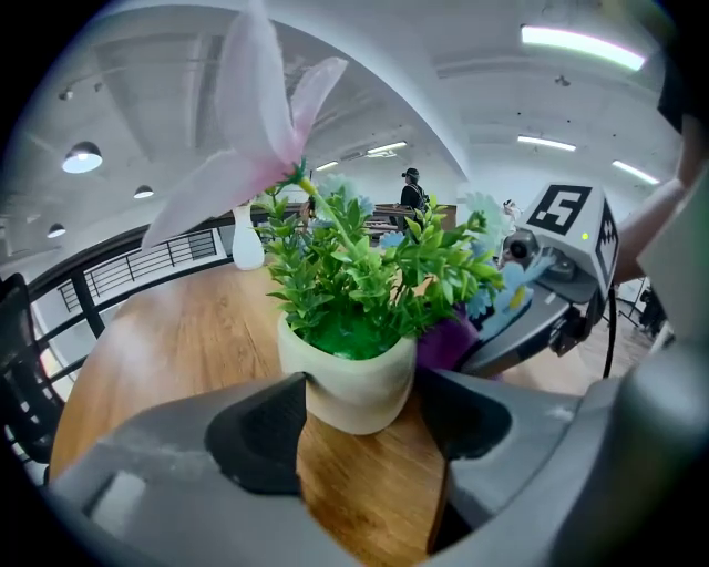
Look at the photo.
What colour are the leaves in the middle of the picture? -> They are bright green.
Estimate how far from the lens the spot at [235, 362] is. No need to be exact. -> 16 cm.
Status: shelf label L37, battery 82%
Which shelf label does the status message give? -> Shelf label L37
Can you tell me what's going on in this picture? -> A gripper with dark pads is around a small potted plant on a wooden table, with a pale pink flower, a second device bearing black-and-white markers, and a large white room behind.
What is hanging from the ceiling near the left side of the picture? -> Those are dome-shaped pendant lamps.
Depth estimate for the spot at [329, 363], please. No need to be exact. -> 10 cm.
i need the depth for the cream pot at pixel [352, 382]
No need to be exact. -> 9 cm.
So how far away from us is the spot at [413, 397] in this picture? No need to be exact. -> 14 cm.
